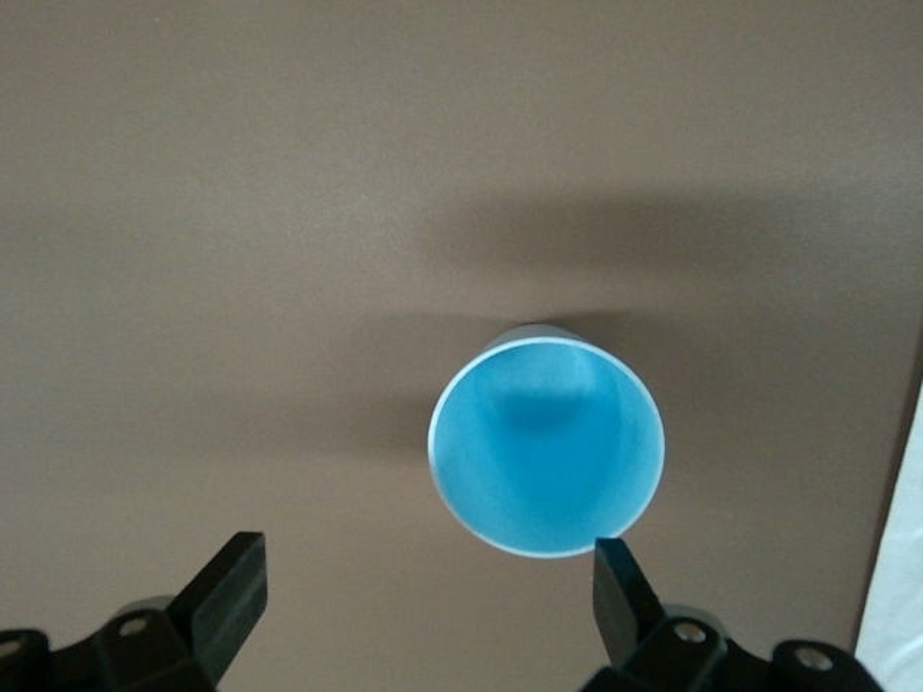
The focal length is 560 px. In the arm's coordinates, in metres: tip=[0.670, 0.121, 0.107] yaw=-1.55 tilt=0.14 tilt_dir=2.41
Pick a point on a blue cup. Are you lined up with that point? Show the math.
Blue cup: at (548, 457)
Going straight down, the gripper lands at: (465, 438)
Offset right in the picture ~ 0.038 m
Offset up in the picture ~ -0.002 m
Picture right, in the arm's axes = (cos(yaw), sin(yaw)) = (cos(-1.55), sin(-1.55)) = (0.021, -1.000)
Picture up, in the arm's axes = (-sin(yaw), cos(yaw)) = (1.000, 0.021)
Move = offset right * picture right + offset up * picture up = 0.038 * (0.021, -1.000) + (-0.002) * (1.000, 0.021) = (-0.001, -0.038) m
Target = tip + move = (0.670, 0.121) + (-0.001, -0.038) = (0.669, 0.083) m
Length of the move = sqrt((-0.001)**2 + (-0.038)**2) = 0.038 m
Lined up (within 0.02 m)? 0.038 >= 0.02, so no
